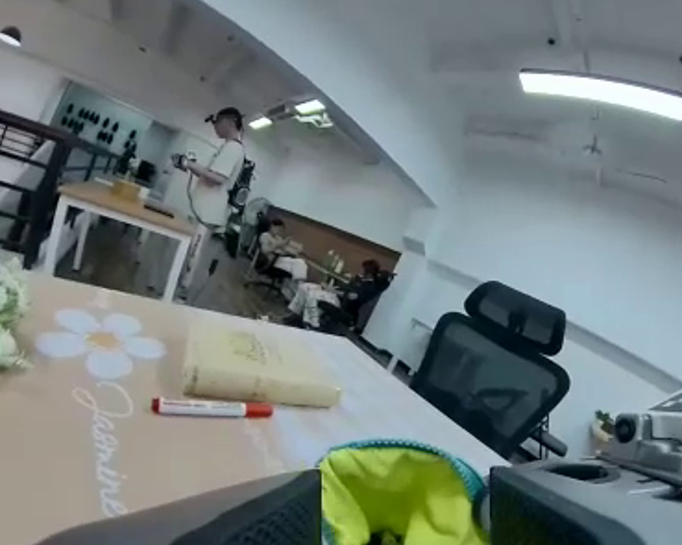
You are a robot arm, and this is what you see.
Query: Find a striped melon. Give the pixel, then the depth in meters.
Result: I'd need a view that shows the striped melon, and this one doesn't.
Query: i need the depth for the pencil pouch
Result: 0.10 m.
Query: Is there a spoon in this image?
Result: No.
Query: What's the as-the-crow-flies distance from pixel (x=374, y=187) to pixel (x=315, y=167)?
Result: 1.74 m.
